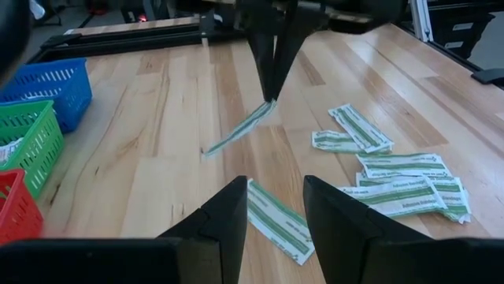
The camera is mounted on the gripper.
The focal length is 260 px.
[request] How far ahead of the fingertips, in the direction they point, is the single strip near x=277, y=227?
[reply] Looks like 86 millimeters.
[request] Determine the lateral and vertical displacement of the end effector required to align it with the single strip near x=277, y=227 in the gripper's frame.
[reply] Move the gripper 10 millimeters to the right and 88 millimeters down.
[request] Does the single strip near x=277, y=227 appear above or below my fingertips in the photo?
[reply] The single strip near x=277, y=227 appears below the fingertips in the photo.
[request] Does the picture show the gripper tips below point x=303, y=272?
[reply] No.
